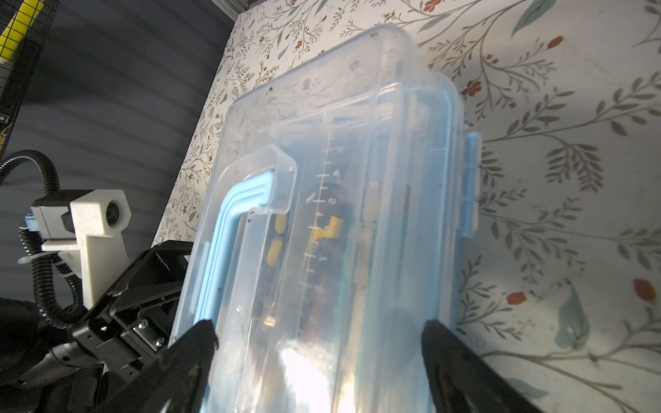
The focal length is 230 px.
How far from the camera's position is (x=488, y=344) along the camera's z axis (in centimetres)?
14.5

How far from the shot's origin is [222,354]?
16.6cm

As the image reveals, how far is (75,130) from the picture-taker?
1.622ft

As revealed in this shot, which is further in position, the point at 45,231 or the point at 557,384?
the point at 45,231

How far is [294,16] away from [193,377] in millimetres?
480

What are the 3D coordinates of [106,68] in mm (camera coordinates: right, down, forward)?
(-455, -269, 497)

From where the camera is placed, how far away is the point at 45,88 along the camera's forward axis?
451 millimetres

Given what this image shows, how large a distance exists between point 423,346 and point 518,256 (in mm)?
98

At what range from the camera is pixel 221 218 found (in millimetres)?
180

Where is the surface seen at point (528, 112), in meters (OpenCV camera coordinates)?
(0.145, -0.057, 0.159)

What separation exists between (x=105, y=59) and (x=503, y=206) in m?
0.73

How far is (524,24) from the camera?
173 millimetres

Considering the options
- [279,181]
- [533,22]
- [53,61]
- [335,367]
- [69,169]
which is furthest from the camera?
[69,169]

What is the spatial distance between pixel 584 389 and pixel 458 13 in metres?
0.26

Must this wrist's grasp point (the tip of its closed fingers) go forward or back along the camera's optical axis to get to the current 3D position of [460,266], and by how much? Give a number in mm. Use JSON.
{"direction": "forward", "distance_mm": 69}

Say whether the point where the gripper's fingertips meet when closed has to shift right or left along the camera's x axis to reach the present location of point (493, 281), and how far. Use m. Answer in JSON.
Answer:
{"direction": "right", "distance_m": 0.115}

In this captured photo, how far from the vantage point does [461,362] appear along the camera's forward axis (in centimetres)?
7.3

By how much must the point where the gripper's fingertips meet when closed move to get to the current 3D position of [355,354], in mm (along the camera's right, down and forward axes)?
(18, 17, 14)

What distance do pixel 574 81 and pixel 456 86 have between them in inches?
2.74

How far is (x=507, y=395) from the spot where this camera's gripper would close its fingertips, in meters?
0.06

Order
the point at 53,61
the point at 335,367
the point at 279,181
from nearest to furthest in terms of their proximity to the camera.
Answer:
the point at 335,367
the point at 279,181
the point at 53,61

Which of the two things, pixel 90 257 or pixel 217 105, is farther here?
pixel 217 105

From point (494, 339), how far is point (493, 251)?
5.1 cm

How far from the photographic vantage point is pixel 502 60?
0.581 feet

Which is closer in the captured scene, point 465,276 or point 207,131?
point 465,276

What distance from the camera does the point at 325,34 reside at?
0.33m

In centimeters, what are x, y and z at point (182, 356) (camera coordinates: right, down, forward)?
(-4.2, 4.4, 7.1)
